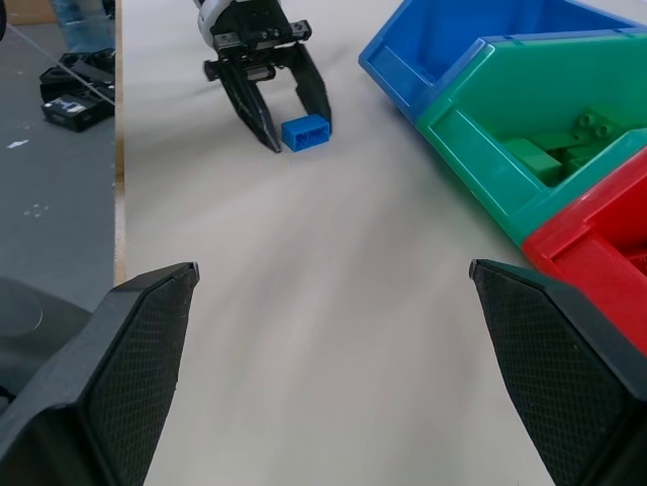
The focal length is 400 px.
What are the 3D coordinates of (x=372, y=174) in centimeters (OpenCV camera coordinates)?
(3.8, -4.6, 27.7)

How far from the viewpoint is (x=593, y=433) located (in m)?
0.061

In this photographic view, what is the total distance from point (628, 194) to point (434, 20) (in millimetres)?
237

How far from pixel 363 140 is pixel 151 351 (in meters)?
0.264

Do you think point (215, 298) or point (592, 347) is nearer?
point (592, 347)

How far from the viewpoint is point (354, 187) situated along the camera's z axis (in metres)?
0.267

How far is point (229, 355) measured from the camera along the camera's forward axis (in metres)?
0.179

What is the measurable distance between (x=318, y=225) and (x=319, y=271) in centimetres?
3.6

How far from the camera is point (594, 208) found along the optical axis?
17.6 cm

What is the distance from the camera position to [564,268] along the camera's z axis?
7.19 inches

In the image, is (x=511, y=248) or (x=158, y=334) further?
(x=511, y=248)

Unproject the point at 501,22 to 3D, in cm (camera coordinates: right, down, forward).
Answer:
(16.5, -19.6, 35.5)

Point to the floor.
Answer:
(61,182)

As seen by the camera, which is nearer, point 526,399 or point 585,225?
point 526,399

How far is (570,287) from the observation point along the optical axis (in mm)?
76

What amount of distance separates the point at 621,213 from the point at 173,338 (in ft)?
0.643

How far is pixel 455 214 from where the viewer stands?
247 millimetres

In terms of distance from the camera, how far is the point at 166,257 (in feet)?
0.722
